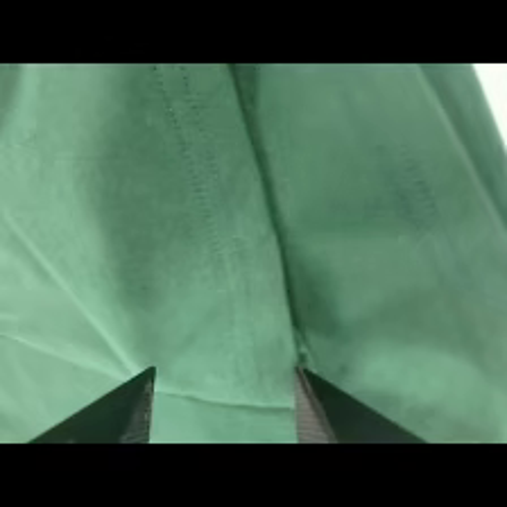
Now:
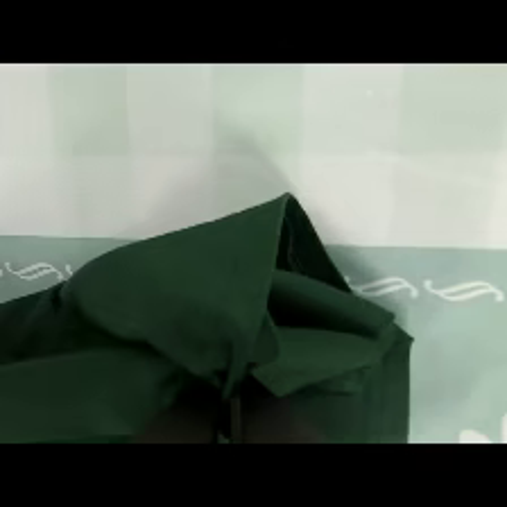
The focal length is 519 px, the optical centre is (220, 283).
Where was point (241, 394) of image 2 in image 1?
on the gripper
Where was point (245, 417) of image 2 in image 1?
on the gripper
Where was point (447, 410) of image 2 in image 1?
out of view
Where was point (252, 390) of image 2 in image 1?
on the gripper
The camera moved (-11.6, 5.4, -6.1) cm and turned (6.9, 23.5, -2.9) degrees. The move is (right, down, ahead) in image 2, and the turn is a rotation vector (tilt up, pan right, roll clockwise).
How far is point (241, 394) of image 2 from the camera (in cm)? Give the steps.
Same point in image 1: it moves with the camera, so can't triangulate
Depth ≈ 16.5 cm
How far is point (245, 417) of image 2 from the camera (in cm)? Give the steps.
Same point in image 1: it moves with the camera, so can't triangulate
Depth ≈ 15.1 cm
